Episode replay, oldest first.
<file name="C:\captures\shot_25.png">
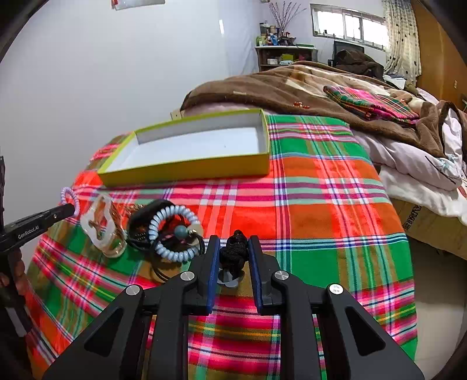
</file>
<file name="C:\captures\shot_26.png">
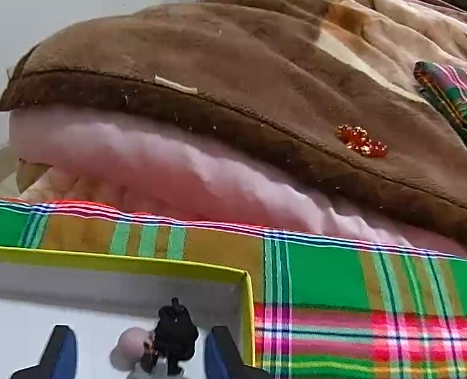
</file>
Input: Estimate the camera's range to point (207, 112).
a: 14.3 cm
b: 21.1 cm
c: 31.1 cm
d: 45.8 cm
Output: c
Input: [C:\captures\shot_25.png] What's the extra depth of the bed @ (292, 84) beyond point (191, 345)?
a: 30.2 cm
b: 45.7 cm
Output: b
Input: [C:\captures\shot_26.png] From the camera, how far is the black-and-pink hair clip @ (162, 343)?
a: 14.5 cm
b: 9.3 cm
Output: a
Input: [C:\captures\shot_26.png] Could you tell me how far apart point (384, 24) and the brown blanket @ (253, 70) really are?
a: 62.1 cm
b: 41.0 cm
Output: b
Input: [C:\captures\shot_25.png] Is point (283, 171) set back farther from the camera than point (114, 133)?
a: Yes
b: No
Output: b
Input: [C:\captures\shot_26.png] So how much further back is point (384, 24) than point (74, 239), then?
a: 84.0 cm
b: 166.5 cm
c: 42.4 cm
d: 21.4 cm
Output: c
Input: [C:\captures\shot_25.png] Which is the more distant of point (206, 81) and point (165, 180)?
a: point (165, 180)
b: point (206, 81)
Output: b
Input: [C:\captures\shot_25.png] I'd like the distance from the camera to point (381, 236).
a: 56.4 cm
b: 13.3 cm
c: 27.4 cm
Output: b
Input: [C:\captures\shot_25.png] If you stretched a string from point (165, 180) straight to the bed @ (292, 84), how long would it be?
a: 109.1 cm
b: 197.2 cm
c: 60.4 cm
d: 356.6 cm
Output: c
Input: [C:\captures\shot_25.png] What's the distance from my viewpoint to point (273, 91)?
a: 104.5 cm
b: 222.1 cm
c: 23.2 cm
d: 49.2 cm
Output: d
